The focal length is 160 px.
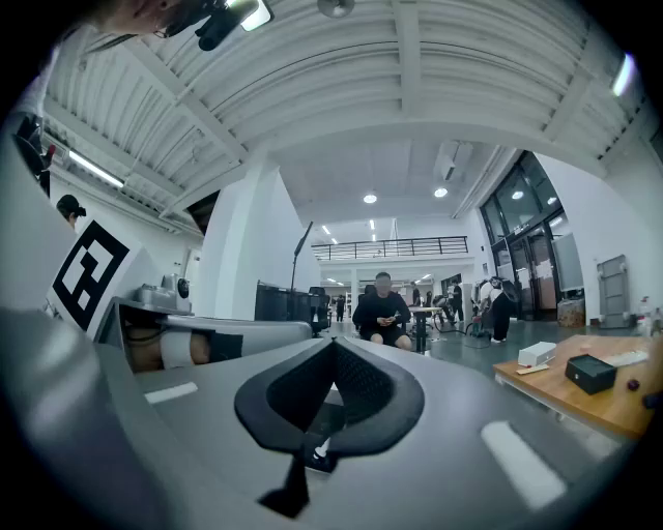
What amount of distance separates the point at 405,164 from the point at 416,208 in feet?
7.097

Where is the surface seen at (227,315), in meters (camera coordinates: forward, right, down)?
(0.947, -0.755, 0.379)

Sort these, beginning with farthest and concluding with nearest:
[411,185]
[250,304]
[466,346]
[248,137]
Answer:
1. [411,185]
2. [466,346]
3. [248,137]
4. [250,304]

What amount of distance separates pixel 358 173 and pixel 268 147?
14.497 feet

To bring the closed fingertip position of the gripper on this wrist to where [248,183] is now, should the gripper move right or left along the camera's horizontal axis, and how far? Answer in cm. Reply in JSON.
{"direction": "left", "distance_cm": 78.9}

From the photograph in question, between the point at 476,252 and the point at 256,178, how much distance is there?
7.158 metres

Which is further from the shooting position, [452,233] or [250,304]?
[452,233]

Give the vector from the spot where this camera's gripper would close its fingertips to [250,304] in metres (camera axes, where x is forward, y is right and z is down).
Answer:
(1.033, -0.667, 0.294)

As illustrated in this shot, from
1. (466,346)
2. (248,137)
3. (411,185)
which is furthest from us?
(411,185)

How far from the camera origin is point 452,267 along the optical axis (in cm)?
556.7

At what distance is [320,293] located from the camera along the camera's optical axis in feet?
9.391

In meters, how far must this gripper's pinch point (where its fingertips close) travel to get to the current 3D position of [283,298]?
1.720

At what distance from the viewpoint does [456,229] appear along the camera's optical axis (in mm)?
5760

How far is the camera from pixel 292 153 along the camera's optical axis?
141.5 centimetres

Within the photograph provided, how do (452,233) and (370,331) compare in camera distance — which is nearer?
(370,331)

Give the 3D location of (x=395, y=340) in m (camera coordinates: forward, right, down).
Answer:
(1.505, 0.646, 0.838)

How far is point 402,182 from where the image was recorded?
5.269 meters

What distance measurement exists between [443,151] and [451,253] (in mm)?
3856

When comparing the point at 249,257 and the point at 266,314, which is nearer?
the point at 249,257

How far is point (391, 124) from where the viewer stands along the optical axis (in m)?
1.058

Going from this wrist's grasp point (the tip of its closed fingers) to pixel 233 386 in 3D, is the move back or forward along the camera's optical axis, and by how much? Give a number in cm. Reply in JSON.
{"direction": "back", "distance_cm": 5.6}

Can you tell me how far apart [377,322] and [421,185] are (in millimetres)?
5877

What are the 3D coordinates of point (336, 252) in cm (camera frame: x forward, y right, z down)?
(714.9, 7.5, -43.4)

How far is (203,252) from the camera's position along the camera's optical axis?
1.593 meters

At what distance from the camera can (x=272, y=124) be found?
1244mm

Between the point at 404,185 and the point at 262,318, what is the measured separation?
6.269m

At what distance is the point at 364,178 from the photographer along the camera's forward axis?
527.1 centimetres
